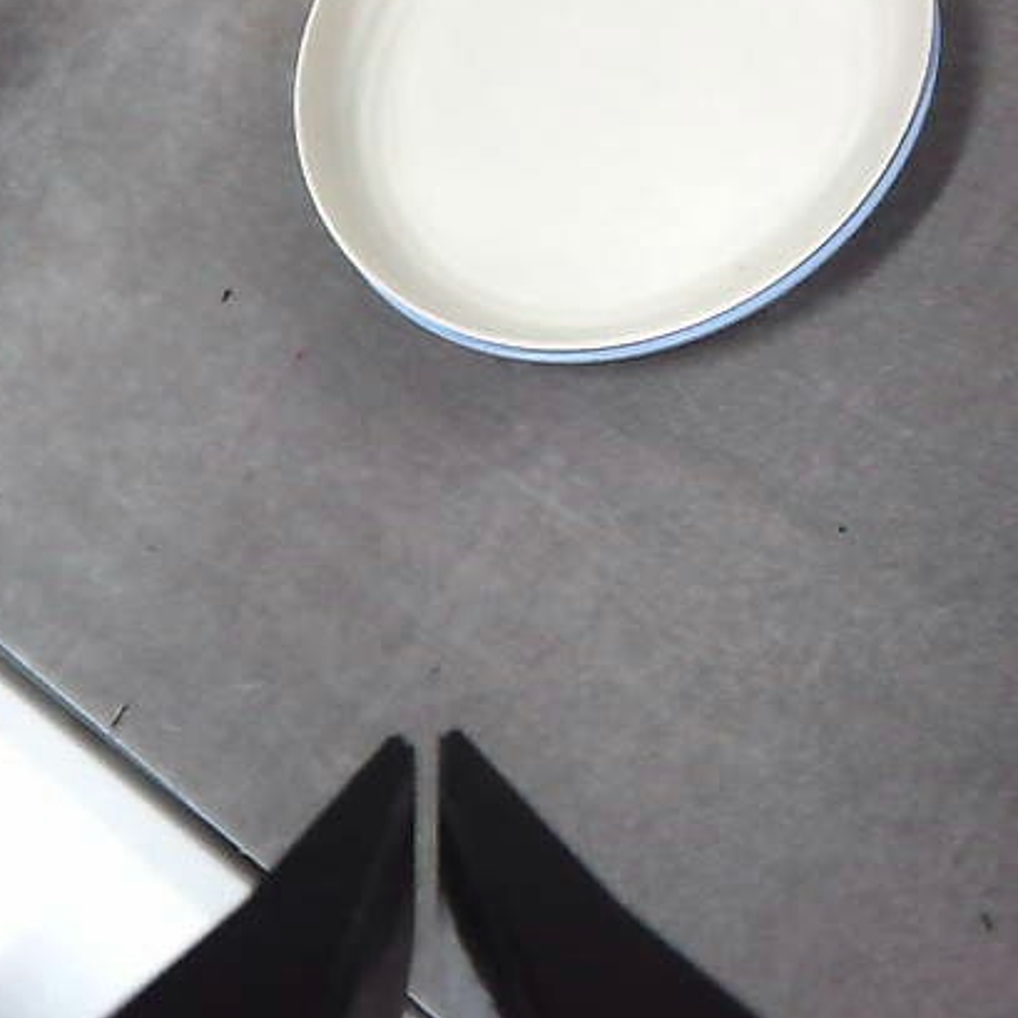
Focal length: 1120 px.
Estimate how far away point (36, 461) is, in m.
0.427
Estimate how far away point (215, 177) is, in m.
0.438
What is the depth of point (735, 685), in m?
0.319
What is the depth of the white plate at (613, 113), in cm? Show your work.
Physical size ≈ 19.6 cm
Edges: (294, 135), (917, 135)
Size in pixels = 917 - 294 = 623 px
Depth = focal length · physical size / size in pixels = 1120 · 19.6 / 623 = 35.2 cm
